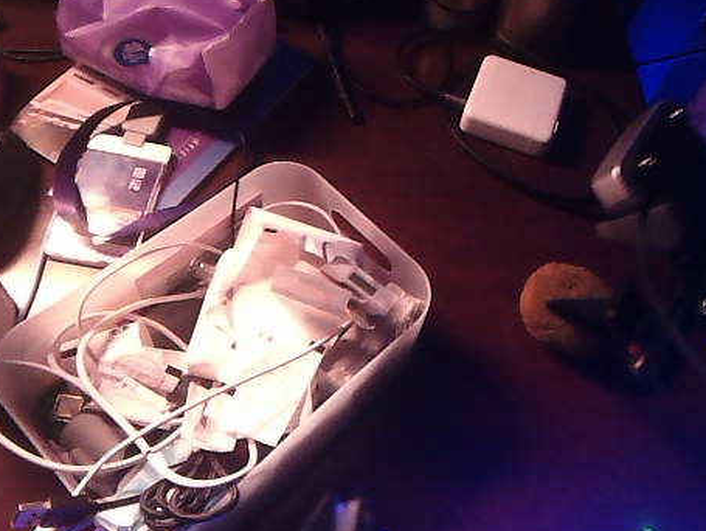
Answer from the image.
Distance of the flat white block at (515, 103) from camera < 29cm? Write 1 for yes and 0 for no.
0
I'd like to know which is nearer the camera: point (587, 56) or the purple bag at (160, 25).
purple bag at (160, 25)
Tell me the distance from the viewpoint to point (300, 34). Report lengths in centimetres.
64.8
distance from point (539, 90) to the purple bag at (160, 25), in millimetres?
313
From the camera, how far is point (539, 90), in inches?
23.6
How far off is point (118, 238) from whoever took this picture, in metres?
0.529
